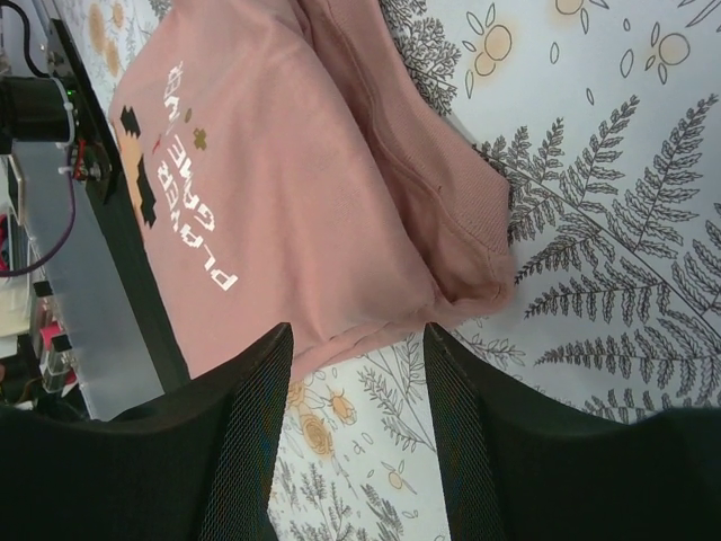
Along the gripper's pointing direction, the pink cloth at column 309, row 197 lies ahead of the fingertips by 0.060 meters.
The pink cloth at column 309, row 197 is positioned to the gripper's left.
